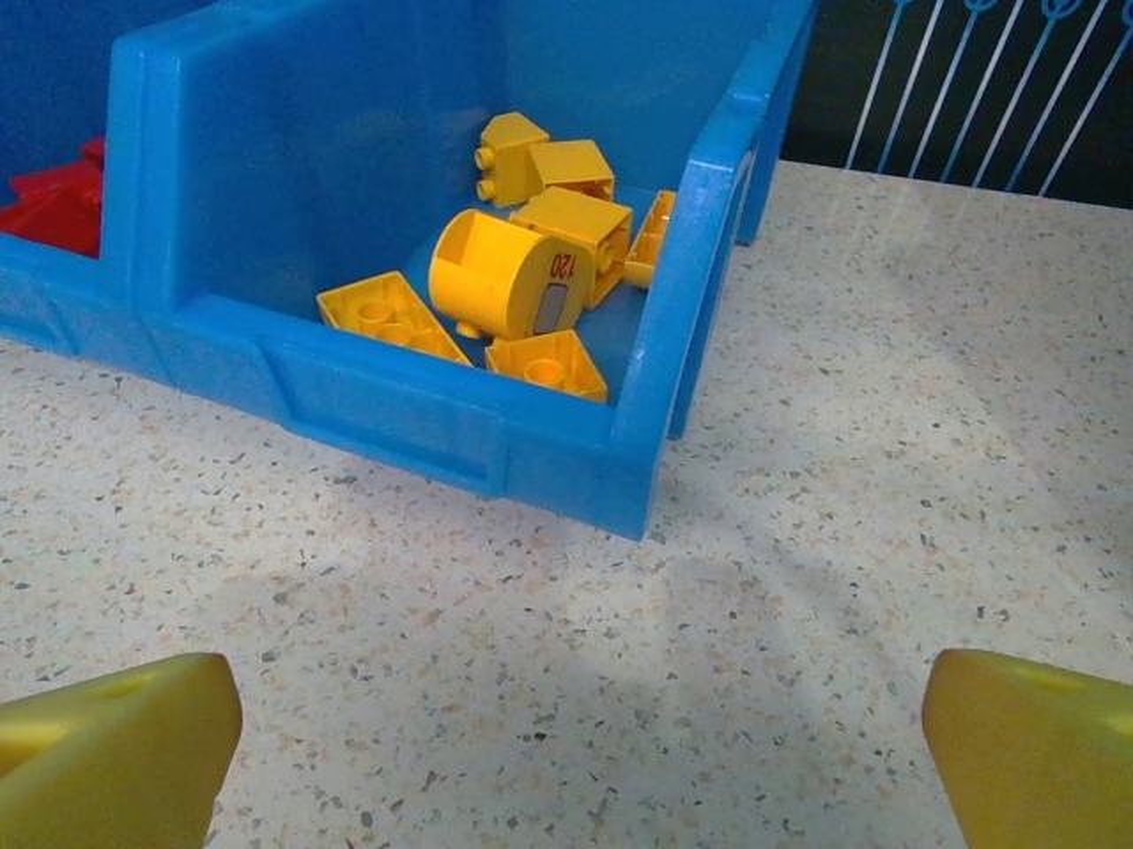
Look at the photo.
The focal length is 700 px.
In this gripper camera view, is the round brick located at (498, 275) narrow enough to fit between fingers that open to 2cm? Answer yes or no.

no

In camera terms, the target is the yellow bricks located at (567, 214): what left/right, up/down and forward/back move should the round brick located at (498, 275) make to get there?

2.2cm right / 3.5cm up / 5.1cm forward

